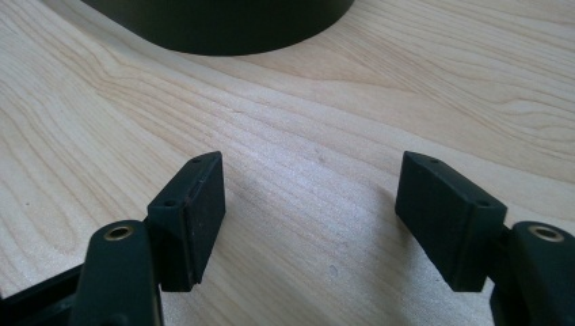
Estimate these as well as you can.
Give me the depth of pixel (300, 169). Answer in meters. About 0.114 metres from the camera.
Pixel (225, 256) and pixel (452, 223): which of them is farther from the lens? Pixel (225, 256) is farther.
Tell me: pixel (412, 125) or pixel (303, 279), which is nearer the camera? pixel (303, 279)
